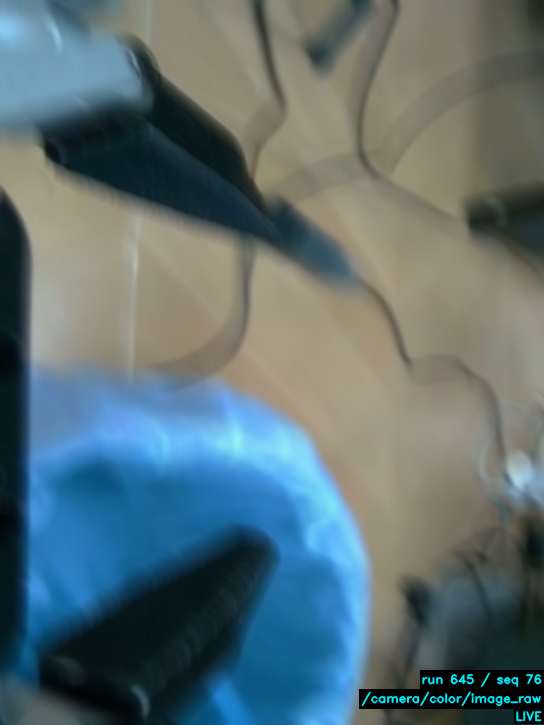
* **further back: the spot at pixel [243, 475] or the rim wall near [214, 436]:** The spot at pixel [243, 475].
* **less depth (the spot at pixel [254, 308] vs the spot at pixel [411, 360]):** The spot at pixel [254, 308].
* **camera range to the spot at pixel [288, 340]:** 0.554 metres.
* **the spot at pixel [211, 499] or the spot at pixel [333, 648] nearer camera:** The spot at pixel [333, 648].
